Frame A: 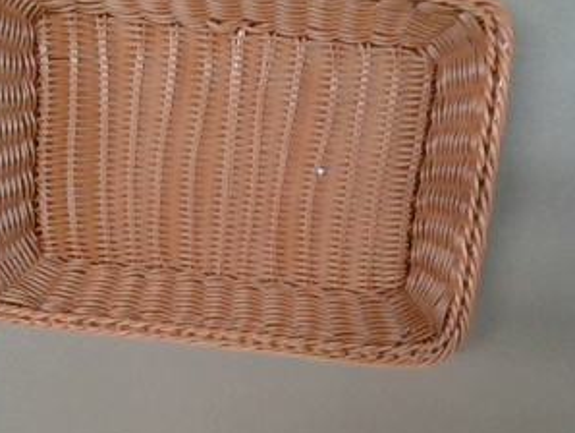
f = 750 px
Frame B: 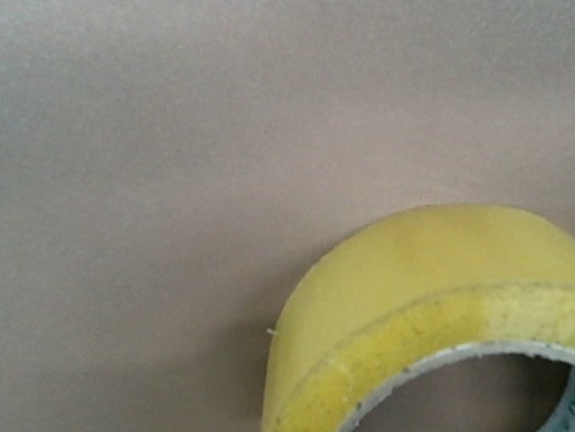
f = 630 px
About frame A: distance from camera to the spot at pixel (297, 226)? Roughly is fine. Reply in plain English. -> The depth of the spot at pixel (297, 226) is 546 mm.
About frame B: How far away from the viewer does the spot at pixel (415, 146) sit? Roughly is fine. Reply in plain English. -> The spot at pixel (415, 146) has a depth from the camera of 162 mm.
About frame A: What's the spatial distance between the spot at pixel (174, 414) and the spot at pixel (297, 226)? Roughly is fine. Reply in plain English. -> Going straight from the spot at pixel (174, 414) to the spot at pixel (297, 226) covers 176 mm.
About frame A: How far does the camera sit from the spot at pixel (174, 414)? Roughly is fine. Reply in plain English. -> From where the picture was taken, the spot at pixel (174, 414) is about 571 mm away.
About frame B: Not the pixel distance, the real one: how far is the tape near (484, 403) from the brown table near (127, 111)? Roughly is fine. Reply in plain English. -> The distance of the tape near (484, 403) from the brown table near (127, 111) is about 134 mm.
